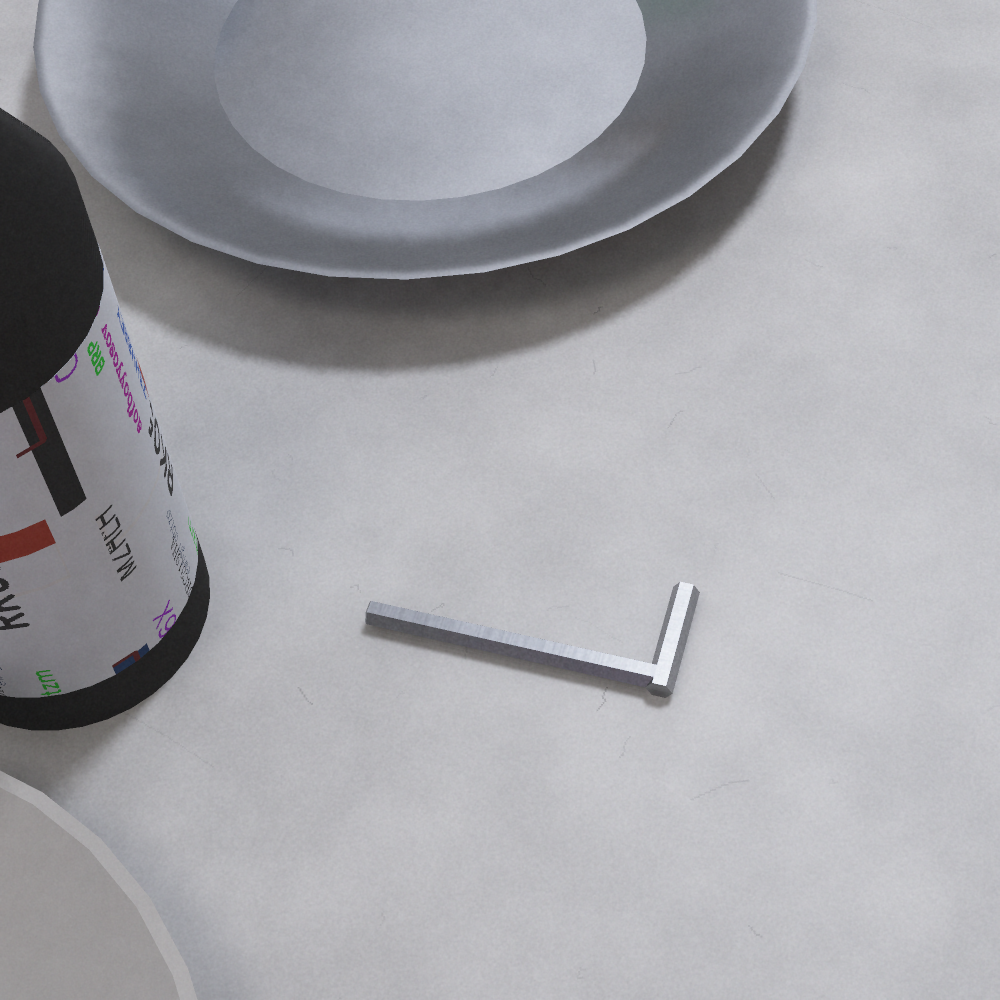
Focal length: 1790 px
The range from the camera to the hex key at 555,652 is 0.390 m.
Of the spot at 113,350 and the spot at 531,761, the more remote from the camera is the spot at 531,761.
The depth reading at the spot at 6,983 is 0.350 m.
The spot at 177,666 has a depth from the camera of 0.398 m.
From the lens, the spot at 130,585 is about 0.366 m away.
